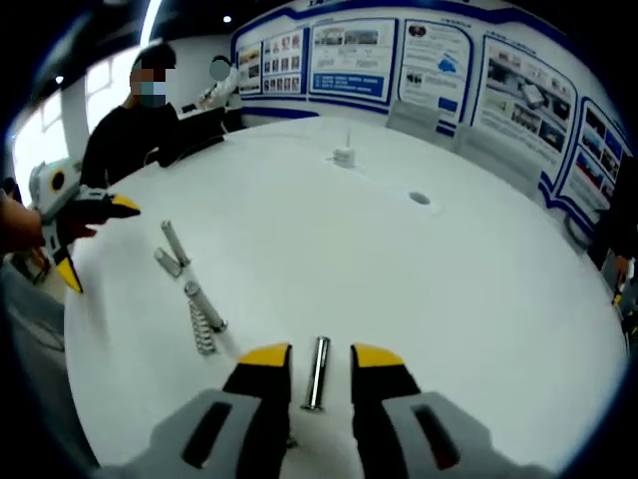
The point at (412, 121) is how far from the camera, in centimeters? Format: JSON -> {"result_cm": 145.3}
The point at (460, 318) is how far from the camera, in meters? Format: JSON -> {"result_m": 0.171}
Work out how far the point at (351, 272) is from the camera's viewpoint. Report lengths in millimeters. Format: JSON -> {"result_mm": 210}
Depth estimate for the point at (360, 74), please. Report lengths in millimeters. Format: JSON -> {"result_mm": 1681}
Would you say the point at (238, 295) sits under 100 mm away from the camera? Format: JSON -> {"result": false}
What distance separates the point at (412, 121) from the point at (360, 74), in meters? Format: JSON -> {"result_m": 0.895}
